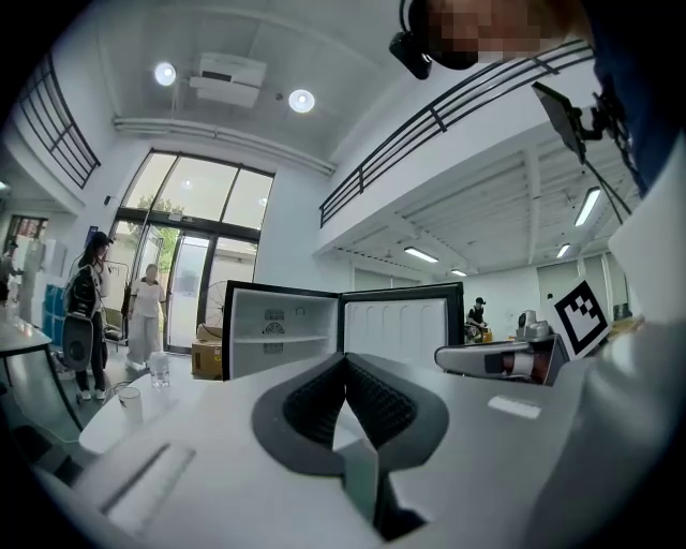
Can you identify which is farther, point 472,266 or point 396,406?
point 472,266

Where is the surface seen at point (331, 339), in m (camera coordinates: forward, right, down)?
(0.612, -0.042, 0.263)

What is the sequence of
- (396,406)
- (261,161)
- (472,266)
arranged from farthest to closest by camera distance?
1. (472,266)
2. (261,161)
3. (396,406)

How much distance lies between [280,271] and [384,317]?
124.22 inches

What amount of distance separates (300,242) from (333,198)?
127.2 centimetres

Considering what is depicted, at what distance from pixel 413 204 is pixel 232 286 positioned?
2409 mm

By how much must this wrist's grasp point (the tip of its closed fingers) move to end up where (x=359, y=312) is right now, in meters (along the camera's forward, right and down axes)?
(0.431, 0.051, 0.081)

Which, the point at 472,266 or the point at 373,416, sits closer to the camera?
the point at 373,416

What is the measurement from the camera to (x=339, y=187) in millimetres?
3252

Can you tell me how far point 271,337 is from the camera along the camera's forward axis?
0.57 meters

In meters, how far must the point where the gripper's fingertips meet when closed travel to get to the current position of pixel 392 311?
0.37

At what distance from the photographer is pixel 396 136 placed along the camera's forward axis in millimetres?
1982

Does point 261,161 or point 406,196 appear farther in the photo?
point 261,161

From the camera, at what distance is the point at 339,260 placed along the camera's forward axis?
4055 mm

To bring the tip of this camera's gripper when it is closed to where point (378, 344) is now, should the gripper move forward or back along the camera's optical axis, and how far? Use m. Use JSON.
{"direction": "forward", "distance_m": 0.352}

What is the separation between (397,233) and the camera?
289.5 cm

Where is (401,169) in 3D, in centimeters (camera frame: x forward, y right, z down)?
(178.4, 74.9, -131.6)

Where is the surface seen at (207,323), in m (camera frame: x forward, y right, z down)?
(2.595, -2.691, 1.000)

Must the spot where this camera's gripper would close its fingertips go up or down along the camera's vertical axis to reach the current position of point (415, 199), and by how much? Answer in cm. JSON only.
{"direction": "up", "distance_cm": 91.6}

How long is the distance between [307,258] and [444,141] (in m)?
3.20

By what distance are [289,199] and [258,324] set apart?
369.6 centimetres

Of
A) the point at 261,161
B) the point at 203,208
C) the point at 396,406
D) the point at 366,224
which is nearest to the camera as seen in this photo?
the point at 396,406

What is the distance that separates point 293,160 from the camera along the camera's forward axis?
3.55 m

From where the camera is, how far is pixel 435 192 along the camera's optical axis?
71.12 inches

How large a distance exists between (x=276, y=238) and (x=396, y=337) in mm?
3433

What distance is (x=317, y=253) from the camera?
3584 mm

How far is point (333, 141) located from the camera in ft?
11.41
